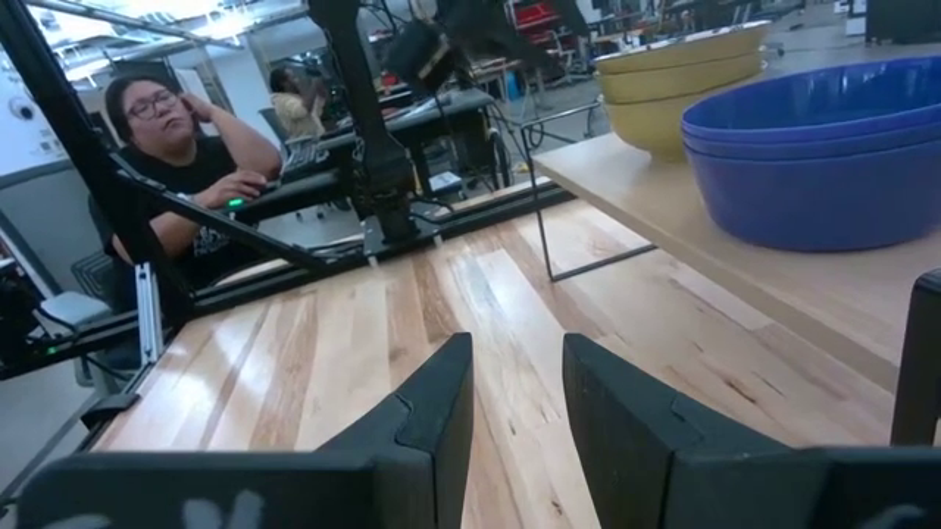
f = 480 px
TCP correction for the top blue bowl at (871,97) ... right 193 millimetres, then up 53 millimetres
the top blue bowl z-depth ... 241 millimetres
